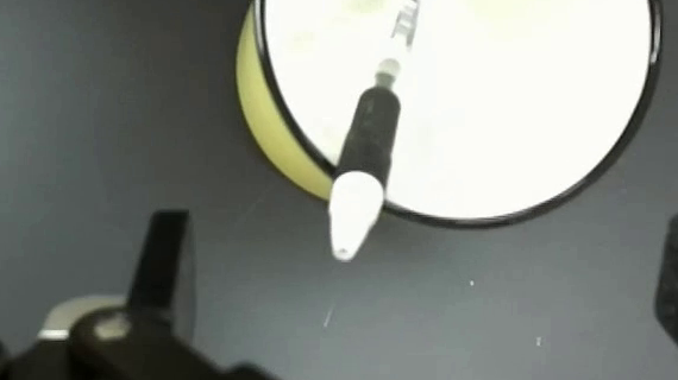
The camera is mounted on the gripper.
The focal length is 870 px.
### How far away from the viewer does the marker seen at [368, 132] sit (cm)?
19.0 cm

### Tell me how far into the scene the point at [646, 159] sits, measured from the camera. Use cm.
30.7 cm

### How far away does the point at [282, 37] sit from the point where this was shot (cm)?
18.9 cm

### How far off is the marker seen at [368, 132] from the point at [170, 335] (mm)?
87 mm

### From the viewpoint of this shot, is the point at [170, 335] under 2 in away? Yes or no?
no

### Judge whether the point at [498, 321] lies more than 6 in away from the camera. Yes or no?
yes

